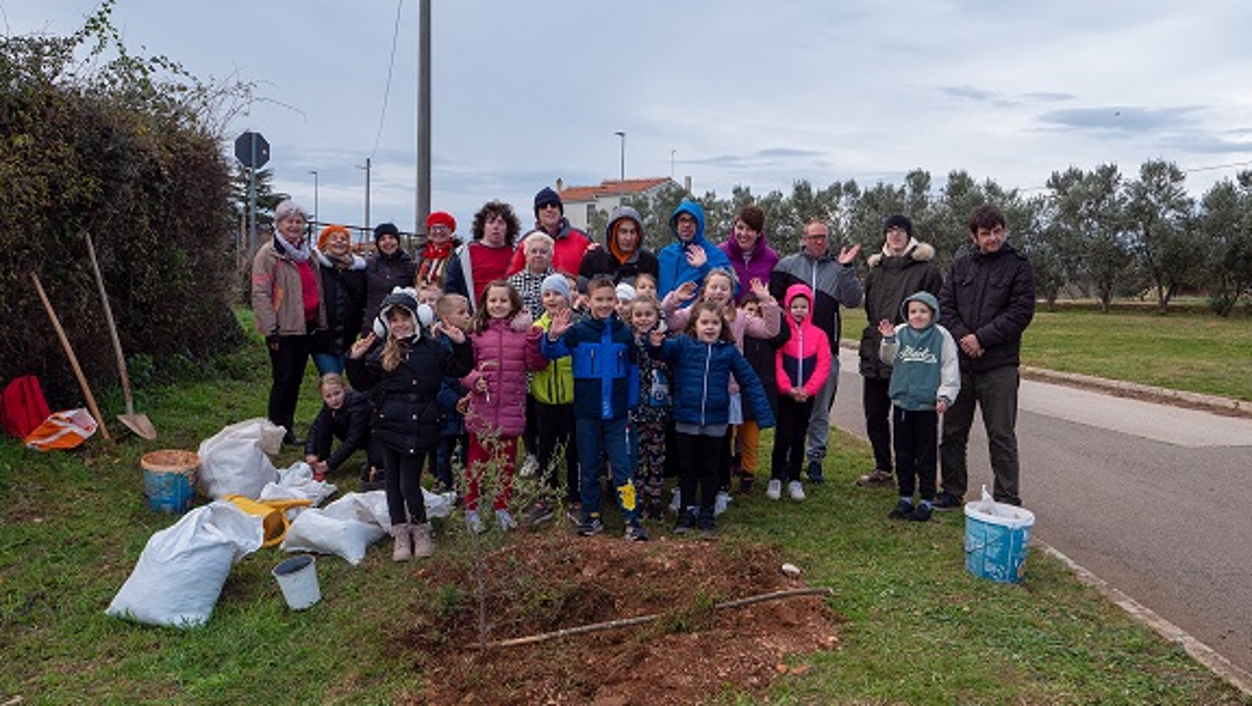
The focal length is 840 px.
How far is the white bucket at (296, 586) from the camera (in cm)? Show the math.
Edges: (289, 557), (312, 607)
Physical size ≈ 27.0 cm
Size in the image = √((312 - 289)² + (607 - 557)²) = 55 px
Depth = focal length · physical size / size in the image = 840 · 27.0 / 55 = 412.4 cm
